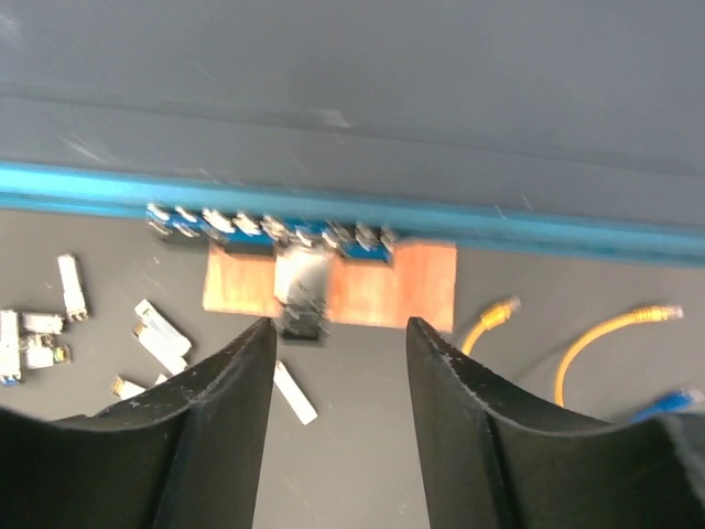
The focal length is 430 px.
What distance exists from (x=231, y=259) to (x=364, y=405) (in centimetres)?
17.4

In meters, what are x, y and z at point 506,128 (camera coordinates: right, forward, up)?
(0.037, 0.103, 0.033)

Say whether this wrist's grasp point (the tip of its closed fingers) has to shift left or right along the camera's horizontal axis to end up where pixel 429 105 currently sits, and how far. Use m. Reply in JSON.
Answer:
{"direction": "right", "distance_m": 0.022}

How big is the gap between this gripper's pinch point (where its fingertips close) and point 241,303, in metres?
0.244

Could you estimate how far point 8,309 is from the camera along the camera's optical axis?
364mm

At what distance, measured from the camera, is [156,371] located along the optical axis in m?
0.369

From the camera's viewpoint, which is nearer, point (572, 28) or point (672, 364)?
point (572, 28)

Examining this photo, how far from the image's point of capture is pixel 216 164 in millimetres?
93

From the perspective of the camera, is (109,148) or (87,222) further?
(87,222)

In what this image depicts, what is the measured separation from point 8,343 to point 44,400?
0.182 feet

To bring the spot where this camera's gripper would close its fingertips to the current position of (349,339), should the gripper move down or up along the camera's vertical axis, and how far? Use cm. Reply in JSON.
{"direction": "down", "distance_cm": 4.5}

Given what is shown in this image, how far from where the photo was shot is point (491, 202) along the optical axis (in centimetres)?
10.1

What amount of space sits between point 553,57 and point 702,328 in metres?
0.453

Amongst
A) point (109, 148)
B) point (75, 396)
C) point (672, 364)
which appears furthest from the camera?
point (672, 364)

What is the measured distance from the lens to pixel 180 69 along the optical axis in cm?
9.3

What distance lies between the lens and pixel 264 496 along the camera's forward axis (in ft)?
1.205

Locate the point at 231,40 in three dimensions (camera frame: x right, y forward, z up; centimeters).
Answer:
(-2.7, 9.5, 5.1)

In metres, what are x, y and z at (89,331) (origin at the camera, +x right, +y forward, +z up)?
(-0.226, 0.368, -0.054)

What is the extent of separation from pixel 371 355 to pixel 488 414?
1.066 ft

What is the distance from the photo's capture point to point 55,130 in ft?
0.292

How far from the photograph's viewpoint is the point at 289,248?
0.111 m

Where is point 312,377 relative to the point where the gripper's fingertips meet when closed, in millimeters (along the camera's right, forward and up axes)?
(-32, 234, -77)

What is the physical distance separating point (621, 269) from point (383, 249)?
41.1 cm

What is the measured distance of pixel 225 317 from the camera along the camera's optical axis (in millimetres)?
381

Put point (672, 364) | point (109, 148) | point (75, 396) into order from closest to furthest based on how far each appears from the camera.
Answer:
1. point (109, 148)
2. point (75, 396)
3. point (672, 364)

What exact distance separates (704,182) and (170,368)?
370mm
